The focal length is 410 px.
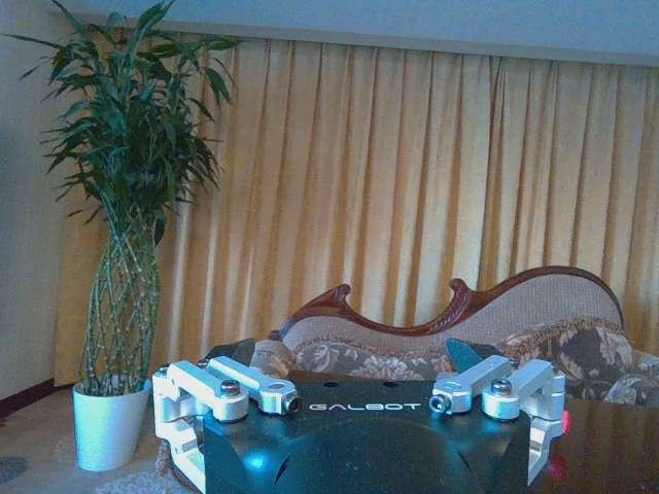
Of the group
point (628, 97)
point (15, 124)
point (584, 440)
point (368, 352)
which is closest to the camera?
point (584, 440)

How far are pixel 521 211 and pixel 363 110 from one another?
1.17 meters

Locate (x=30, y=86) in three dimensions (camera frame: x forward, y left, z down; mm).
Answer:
(2201, 1646, -907)

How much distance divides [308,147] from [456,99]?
97.0 centimetres

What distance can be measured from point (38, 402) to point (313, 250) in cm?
187.9

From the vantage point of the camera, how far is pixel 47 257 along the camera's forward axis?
244.7cm

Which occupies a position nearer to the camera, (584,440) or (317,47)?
(584,440)

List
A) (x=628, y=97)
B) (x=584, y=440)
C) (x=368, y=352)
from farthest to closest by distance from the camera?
(x=628, y=97)
(x=368, y=352)
(x=584, y=440)

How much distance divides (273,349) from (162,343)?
111.0 cm

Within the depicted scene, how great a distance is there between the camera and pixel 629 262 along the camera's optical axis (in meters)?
2.50

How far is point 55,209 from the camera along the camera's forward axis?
2464 mm

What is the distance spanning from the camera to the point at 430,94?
251.5cm

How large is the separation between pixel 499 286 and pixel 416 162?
0.94m

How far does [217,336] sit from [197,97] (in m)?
1.51

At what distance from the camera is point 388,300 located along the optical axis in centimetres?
251.8

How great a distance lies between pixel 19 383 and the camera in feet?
7.60

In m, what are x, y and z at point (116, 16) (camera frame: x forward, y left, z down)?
(1.535, 0.818, -0.901)

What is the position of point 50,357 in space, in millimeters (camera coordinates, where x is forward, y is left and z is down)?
(2544, 1773, 667)

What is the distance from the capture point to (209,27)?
238.5 centimetres

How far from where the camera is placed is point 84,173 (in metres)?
1.75

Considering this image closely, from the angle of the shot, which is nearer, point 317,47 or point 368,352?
point 368,352

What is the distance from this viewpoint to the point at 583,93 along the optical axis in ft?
8.25

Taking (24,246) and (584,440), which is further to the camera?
(24,246)
